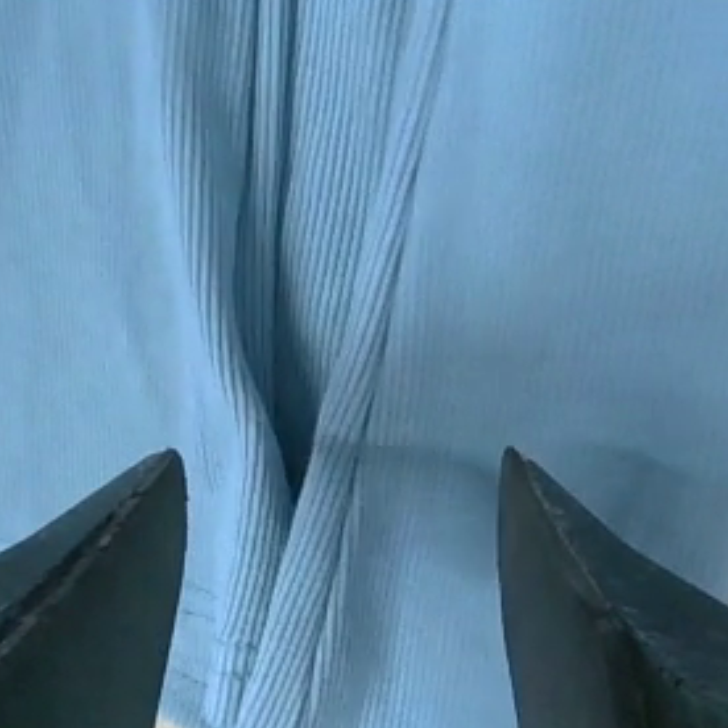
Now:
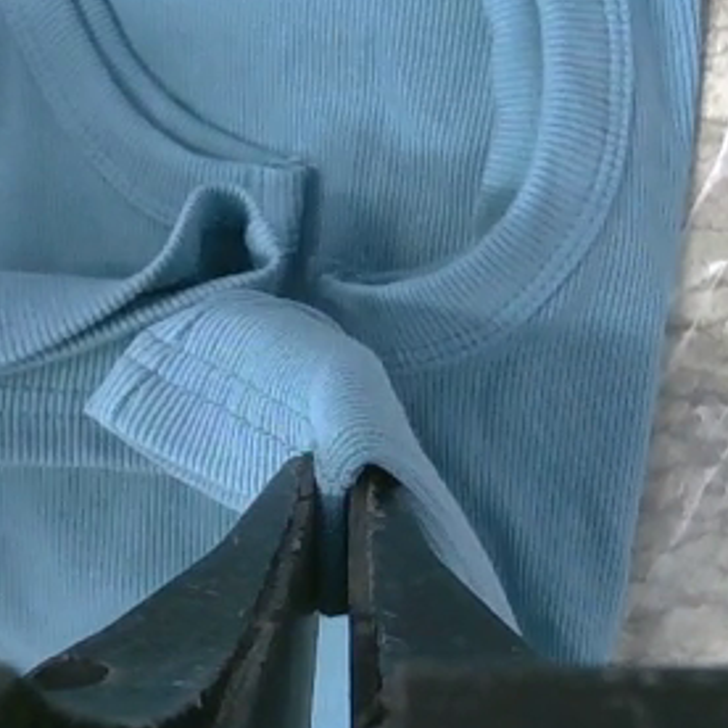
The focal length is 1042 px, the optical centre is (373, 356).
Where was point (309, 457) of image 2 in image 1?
moved
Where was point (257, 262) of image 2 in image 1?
out of view
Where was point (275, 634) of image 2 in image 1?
on the gripper
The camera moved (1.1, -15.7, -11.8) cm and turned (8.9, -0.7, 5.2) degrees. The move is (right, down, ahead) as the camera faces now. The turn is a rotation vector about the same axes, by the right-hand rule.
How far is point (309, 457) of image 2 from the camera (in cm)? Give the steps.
Match in image 1: it moved, so can't triangulate
Depth by eye ≈ 14.6 cm
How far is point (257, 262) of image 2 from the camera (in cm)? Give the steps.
Match in image 1: out of view, so can't triangulate
Depth by eye ≈ 21.3 cm
